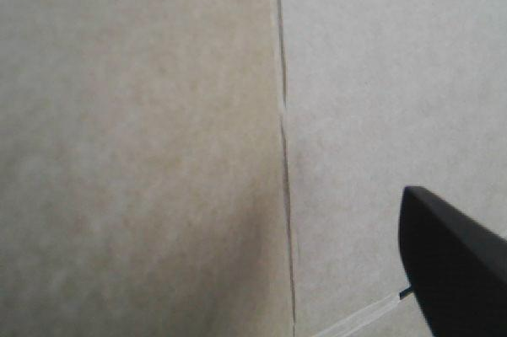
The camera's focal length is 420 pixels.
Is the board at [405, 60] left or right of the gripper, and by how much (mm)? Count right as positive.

54

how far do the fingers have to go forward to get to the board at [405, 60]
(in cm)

6

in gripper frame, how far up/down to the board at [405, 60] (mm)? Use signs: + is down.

-33

